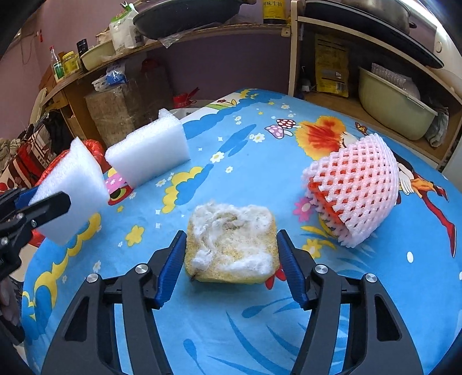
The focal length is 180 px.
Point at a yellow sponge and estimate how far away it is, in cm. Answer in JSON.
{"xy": [231, 248], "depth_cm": 10.9}
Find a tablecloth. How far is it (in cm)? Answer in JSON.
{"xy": [288, 331], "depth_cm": 9.1}
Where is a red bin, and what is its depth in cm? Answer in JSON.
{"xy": [92, 147], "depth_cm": 28.6}
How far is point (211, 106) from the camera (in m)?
0.305
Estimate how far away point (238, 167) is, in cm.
19.5
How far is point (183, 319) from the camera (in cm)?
10.1
